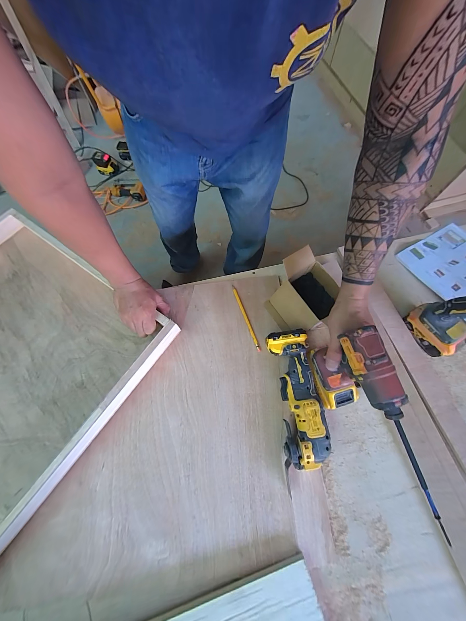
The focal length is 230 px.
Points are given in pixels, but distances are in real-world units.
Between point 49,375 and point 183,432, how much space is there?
0.331m

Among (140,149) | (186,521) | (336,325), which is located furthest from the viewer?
(140,149)

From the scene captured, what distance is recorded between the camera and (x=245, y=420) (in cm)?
48.9

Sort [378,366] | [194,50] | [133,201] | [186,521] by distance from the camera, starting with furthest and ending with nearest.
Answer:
[133,201] → [186,521] → [378,366] → [194,50]

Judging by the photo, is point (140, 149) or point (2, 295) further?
point (2, 295)

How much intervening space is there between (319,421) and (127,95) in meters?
0.565

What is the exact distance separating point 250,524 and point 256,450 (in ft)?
0.401

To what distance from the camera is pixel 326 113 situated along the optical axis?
4.988ft

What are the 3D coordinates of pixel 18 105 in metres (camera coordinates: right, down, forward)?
(-0.194, -0.185, 0.204)

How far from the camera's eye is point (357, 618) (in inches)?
15.28

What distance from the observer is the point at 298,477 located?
45.6 centimetres

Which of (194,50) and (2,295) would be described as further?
(2,295)

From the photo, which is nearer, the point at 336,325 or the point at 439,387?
the point at 336,325

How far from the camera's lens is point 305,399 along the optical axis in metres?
0.457

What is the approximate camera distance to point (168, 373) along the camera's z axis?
52.6 cm

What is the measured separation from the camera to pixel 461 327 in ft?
1.567

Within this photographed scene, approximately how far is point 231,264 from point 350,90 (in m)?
1.585

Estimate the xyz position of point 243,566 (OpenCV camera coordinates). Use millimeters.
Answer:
(19, 463, 409)

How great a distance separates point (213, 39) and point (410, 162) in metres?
0.265

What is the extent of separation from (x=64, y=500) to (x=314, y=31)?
759 mm

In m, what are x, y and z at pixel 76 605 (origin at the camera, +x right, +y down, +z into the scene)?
(-0.272, 0.514, 0.394)

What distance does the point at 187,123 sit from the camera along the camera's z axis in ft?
0.971

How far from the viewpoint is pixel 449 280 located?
1.895ft
